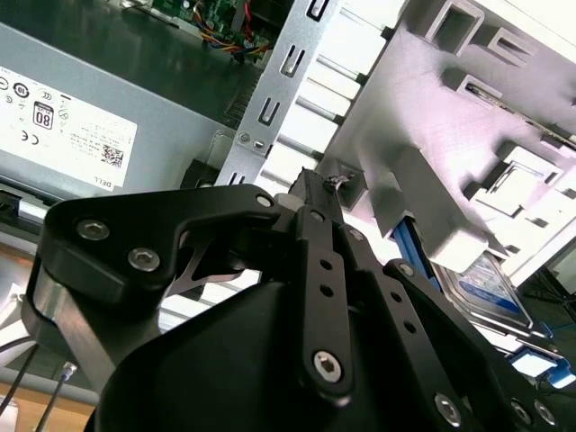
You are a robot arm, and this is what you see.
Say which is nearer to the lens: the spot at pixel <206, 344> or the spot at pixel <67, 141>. spot at pixel <206, 344>
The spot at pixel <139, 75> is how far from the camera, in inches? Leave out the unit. 10.8
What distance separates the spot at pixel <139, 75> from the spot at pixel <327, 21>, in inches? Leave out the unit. 7.8
